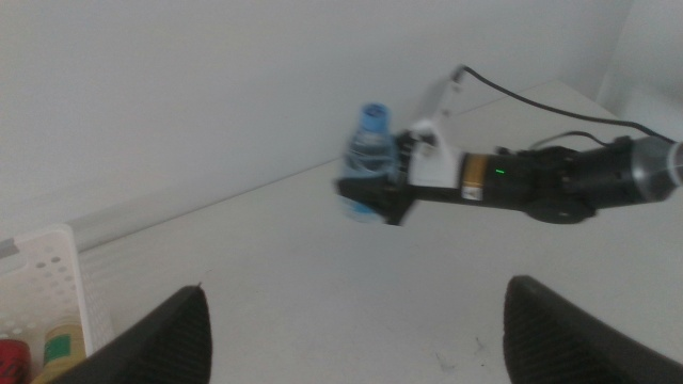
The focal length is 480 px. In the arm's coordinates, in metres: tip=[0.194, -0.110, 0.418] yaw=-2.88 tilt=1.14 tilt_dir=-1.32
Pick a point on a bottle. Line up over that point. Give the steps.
Bottle: at (370, 160)
Spot straight below the gripper: below the picture
Offset right in the picture ≈ 0.031 m
Offset up in the picture ≈ 0.310 m
Picture right, in the arm's axes = (cos(yaw), sin(yaw)) = (cos(-2.88), sin(-2.88)) = (-0.966, -0.259)
Picture up, in the arm's axes = (-sin(yaw), cos(yaw)) = (0.259, -0.966)
Move = offset right × picture right + offset up × picture up = 0.031 × (-0.966, -0.259) + 0.310 × (0.259, -0.966) = (0.050, -0.307) m
New position = tip + move = (0.194, -0.110) + (0.050, -0.307) = (0.244, -0.417) m
Length of the move = √(0.050² + (-0.307)²) = 0.311 m
Lined up before the move (within 0.02 m)? 0.311 ≥ 0.02, so no
